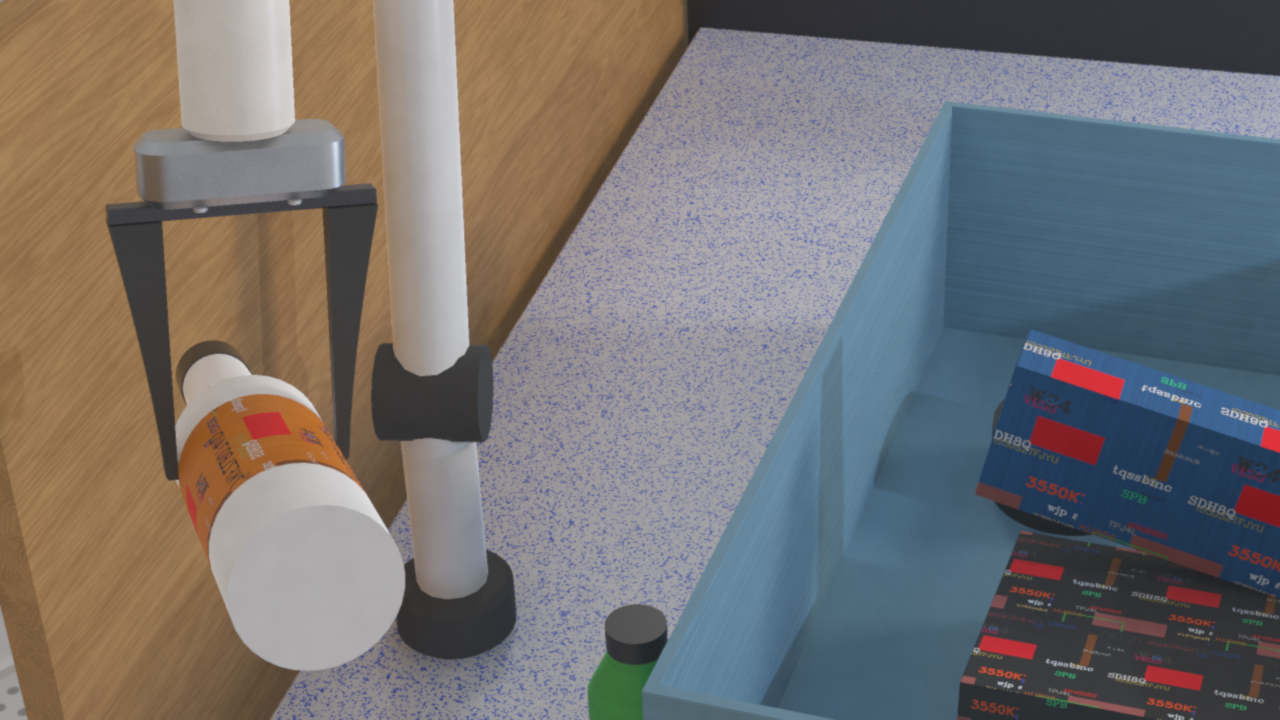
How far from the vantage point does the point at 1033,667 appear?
1136 mm

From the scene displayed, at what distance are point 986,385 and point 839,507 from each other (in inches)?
8.76

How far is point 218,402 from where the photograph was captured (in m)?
0.854

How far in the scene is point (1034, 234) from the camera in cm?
148.8

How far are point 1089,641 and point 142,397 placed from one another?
48.8cm

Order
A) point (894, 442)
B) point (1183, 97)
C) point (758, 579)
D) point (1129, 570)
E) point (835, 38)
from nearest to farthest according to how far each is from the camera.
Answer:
point (758, 579) < point (1129, 570) < point (894, 442) < point (1183, 97) < point (835, 38)

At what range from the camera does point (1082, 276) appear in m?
1.493

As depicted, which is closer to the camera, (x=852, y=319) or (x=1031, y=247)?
(x=852, y=319)

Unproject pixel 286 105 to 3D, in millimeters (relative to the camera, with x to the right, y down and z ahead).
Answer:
(-126, -91, 811)

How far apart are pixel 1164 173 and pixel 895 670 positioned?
39.1cm

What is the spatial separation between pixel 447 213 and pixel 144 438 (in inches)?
7.65

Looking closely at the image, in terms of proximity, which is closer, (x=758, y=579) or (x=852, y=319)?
(x=758, y=579)

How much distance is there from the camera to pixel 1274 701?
1110mm

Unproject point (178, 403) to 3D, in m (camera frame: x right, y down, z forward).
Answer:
(-0.228, 0.021, 1.123)

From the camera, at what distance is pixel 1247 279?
1.455m

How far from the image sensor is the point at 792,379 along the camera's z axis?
1.507 m

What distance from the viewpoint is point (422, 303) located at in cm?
117.9
